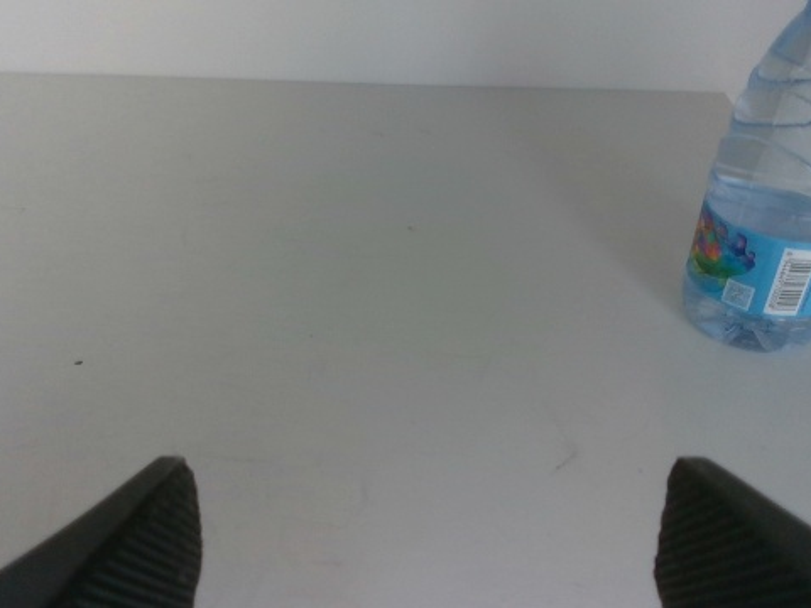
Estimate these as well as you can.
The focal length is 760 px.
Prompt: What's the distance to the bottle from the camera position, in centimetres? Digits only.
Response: 29.2

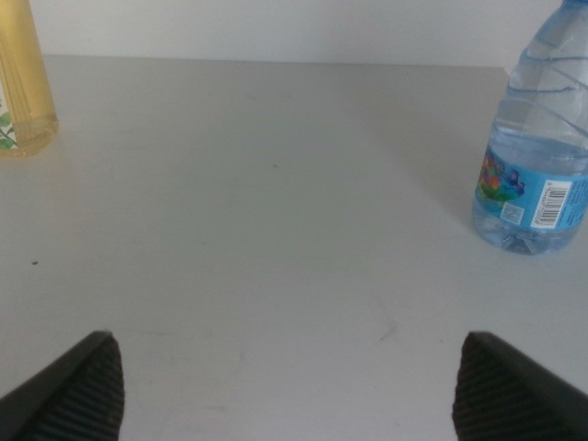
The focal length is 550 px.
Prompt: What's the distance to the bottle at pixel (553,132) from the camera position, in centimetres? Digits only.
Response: 29.7

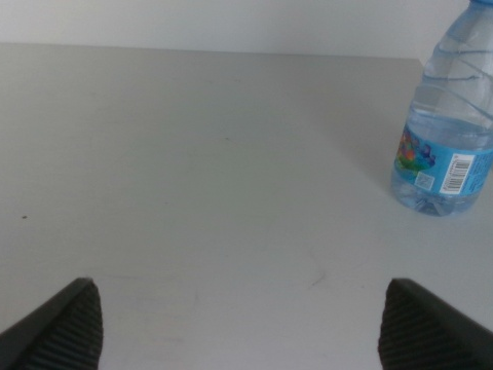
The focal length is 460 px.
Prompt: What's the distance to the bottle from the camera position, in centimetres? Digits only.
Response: 29.4

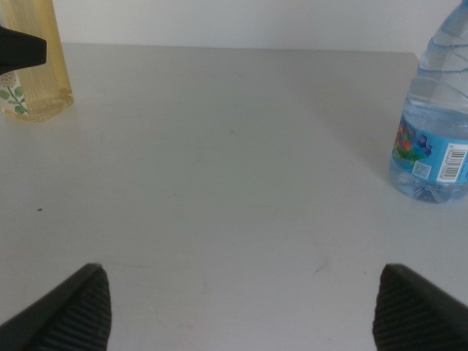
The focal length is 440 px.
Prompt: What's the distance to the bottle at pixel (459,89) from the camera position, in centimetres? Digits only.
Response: 29.3

